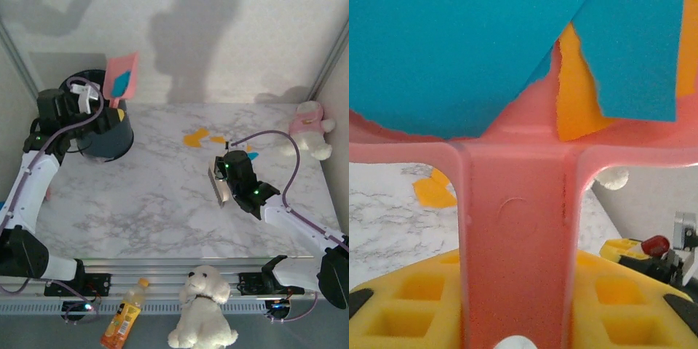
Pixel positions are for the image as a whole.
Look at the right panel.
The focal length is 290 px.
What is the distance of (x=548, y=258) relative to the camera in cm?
6.3

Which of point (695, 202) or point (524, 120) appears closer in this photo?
point (524, 120)

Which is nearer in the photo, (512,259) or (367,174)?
(512,259)

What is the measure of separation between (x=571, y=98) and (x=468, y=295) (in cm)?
5.7

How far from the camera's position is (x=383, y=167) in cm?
46.5

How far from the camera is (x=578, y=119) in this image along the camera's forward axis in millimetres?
81

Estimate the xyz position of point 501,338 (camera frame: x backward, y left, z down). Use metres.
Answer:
(-0.056, 0.004, 0.032)

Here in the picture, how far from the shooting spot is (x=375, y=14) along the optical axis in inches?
2.98

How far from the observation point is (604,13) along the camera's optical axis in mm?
75

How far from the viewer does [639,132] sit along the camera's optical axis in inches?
3.24

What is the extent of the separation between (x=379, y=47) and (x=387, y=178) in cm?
42.6

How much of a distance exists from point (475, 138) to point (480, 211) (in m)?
0.028

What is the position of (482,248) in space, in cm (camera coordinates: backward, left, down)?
(-6.2, 0.9, 1.6)

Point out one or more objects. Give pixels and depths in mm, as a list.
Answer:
- orange scrap (577, 97): 80 mm

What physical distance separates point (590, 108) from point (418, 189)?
0.454 m

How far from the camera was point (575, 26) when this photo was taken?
0.252 feet

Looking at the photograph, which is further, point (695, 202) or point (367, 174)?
point (695, 202)

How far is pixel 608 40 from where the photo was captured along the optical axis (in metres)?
0.076
